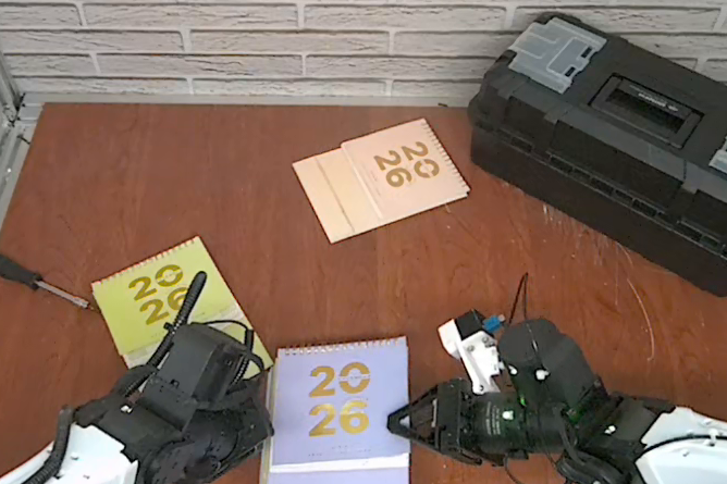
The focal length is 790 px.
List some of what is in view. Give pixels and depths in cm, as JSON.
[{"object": "black plastic toolbox", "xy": [709, 184], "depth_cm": 92.2}, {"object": "pink 2026 desk calendar", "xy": [352, 186], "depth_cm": 112.1}, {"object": "black handled screwdriver", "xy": [20, 273], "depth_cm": 103.1}]
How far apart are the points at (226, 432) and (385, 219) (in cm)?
42.3
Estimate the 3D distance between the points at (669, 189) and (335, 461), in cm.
49.9
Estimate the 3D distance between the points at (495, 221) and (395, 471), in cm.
40.5
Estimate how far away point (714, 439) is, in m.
0.581
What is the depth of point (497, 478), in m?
0.872
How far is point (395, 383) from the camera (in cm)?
87.6
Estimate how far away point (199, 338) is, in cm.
68.2
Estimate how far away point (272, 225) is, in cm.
109.2
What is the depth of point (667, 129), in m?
0.968
